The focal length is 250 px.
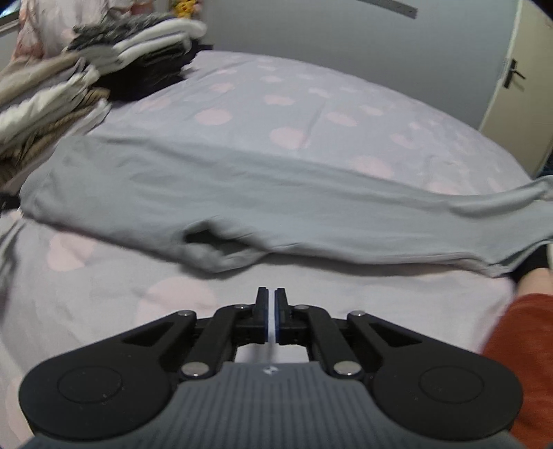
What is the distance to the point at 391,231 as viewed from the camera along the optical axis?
0.291 m

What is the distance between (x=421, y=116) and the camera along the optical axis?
27.58 inches

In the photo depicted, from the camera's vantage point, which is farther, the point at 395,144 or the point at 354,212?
the point at 395,144

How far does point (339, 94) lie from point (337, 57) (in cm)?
120.9

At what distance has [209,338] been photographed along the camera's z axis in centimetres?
7.0

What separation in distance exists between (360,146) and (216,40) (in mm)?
1948

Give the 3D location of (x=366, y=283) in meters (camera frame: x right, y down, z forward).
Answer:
(0.092, 0.050, 0.234)

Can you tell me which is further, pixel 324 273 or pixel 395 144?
pixel 395 144

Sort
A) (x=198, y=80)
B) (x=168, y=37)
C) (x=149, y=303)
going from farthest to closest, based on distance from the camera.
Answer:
(x=198, y=80)
(x=168, y=37)
(x=149, y=303)

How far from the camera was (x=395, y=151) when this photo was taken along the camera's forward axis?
0.448m

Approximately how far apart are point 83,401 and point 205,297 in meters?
0.169

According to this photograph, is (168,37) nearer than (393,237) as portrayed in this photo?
No

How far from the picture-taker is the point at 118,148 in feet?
1.012

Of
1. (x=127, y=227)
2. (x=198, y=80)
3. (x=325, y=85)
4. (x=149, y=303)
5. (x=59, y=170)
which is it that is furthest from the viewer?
(x=325, y=85)

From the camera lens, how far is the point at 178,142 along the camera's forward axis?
1.160ft

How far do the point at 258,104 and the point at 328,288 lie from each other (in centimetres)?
42.6

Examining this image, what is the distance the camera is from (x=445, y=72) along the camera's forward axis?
4.072ft

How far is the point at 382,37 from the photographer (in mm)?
1279

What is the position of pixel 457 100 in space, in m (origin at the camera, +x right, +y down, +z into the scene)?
(1.352, -0.951, 1.324)

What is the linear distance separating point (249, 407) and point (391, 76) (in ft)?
6.539

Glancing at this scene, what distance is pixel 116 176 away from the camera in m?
0.275

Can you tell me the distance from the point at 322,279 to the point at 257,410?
0.195 metres

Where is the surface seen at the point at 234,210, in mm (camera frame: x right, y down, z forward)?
(-41, -23, 277)
